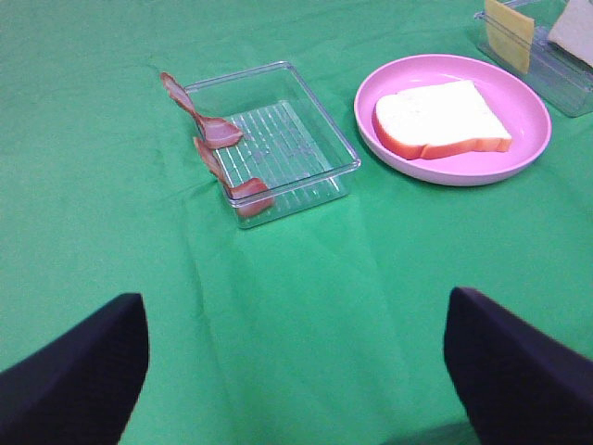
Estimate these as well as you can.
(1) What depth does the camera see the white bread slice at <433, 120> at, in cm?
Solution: 50.4
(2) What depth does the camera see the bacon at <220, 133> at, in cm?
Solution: 53.0
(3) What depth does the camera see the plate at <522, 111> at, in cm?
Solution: 53.3
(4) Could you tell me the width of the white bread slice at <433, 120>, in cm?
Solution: 13.0
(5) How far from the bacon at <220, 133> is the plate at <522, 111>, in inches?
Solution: 13.7
